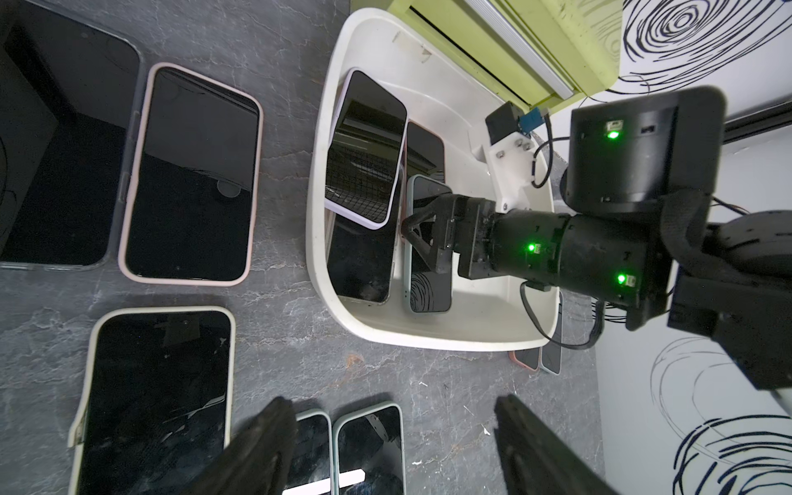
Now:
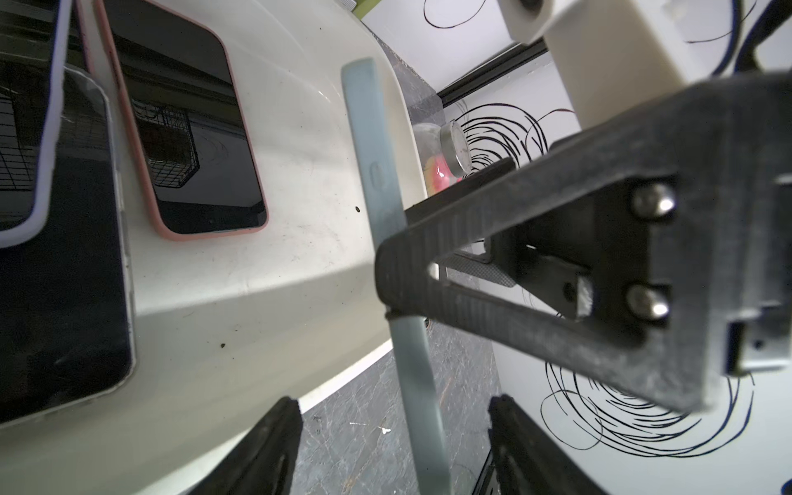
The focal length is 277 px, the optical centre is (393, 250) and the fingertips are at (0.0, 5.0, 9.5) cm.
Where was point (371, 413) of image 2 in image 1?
[478, 410]
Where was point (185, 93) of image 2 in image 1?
[423, 171]
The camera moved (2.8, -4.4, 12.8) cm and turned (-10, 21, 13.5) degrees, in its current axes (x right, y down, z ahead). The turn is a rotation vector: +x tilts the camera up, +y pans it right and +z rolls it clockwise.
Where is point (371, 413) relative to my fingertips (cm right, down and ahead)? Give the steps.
In image 1: (478, 410)
Lens distortion: small
Without the rotation = (478, 410) rotated by (10, -21, -13.5) degrees = (397, 334)
Shift in y = 334 - 413 = -79 px
Pixels from centre = 334 - 250 = 84 px
Depth = (focal length * move down - pixels from centre * move ahead) / shift = (277 * (-4.4) - 84 * 12.8) / (-79) = (-1218.8 - 1075.2) / (-79) = -2294 / (-79) = 29.0 cm
Right of the camera: about -2.3 cm
Down from the camera: about 16.0 cm
Offset = (right, down, depth) - fingertips = (-2.3, 16.0, 29.0) - (0.0, 5.0, 9.5) = (-2.3, 11.0, 19.5) cm
Between the fingers? no
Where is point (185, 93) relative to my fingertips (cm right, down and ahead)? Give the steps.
In image 1: (423, 171)
Lens distortion: small
Without the rotation = (423, 171) rotated by (10, -21, -13.5) degrees = (291, 118)
Shift in x = 291 - 185 = 106 px
Pixels from centre = 291 - 393 = -102 px
Depth = (focal length * move right - pixels from centre * move ahead) / shift = (277 * 2.8 - (-102) * 12.8) / 106 = (775.6 - (-1305.6)) / 106 = 2081.2 / 106 = 19.6 cm
Right of the camera: about -14.7 cm
Down from the camera: about -10.4 cm
Offset = (right, down, depth) - fingertips = (-14.7, -10.4, 19.6) - (0.0, 5.0, 9.5) = (-14.7, -15.4, 10.1) cm
Between the fingers? no
